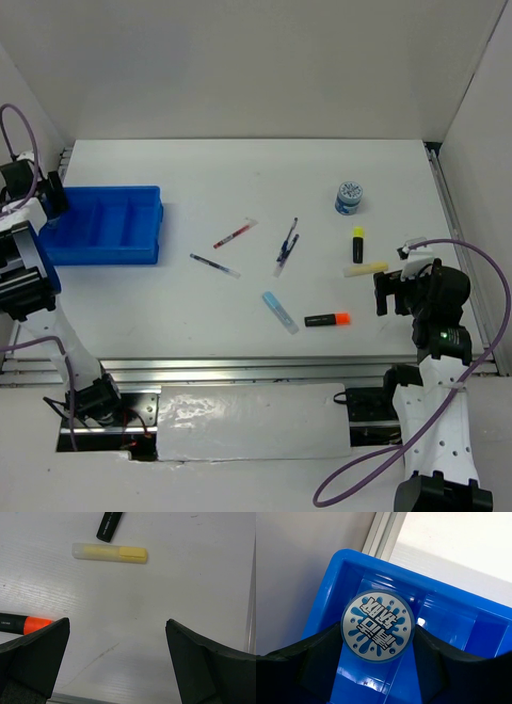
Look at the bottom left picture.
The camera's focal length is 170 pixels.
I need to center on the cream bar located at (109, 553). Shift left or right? left
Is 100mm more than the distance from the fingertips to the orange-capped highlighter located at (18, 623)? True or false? False.
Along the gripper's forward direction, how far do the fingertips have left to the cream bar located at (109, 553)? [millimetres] 143
